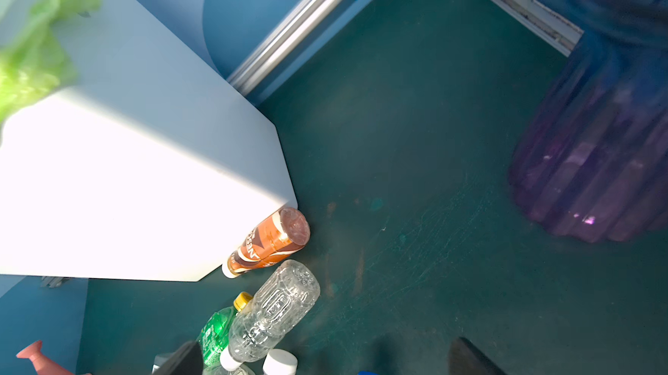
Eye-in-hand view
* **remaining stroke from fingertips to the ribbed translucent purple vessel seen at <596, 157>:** 7 cm.
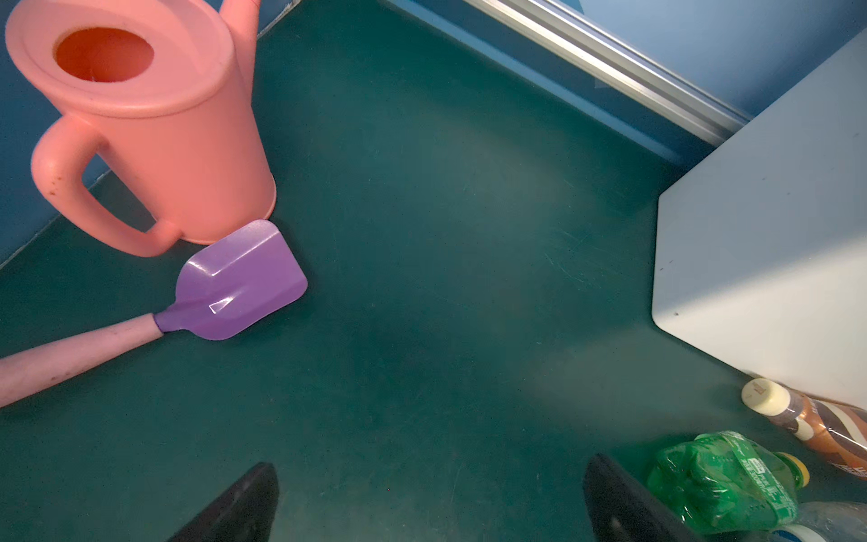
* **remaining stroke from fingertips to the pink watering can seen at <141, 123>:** 10 cm.
